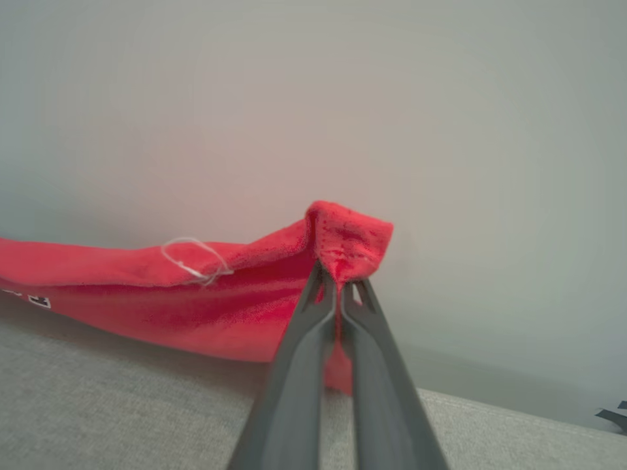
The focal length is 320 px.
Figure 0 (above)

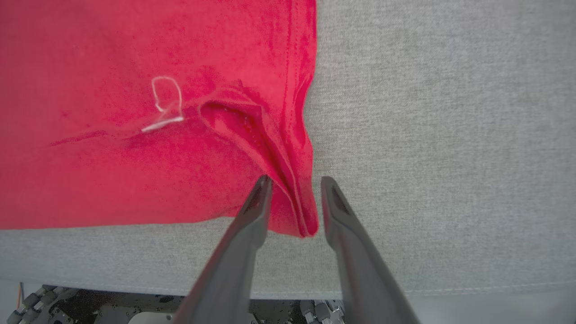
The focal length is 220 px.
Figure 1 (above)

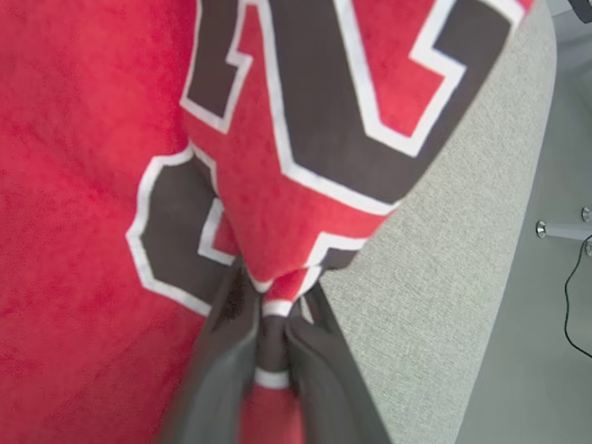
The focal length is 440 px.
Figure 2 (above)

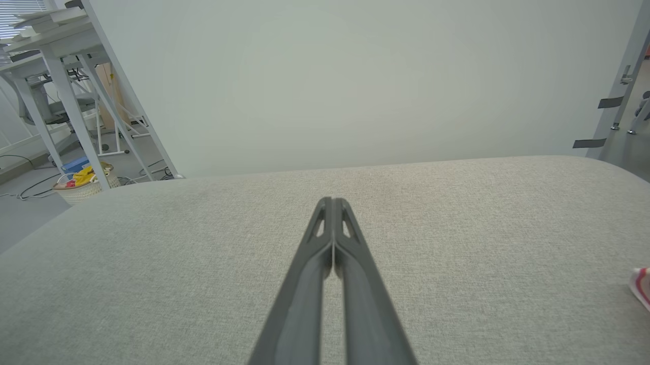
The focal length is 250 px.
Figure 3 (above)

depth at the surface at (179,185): 505 millimetres
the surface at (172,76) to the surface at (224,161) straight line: 272 millimetres
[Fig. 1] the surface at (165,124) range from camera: 138 millimetres
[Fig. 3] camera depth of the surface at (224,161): 786 millimetres
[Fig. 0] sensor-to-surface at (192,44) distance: 271 millimetres
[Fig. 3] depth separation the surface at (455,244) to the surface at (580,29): 173 millimetres
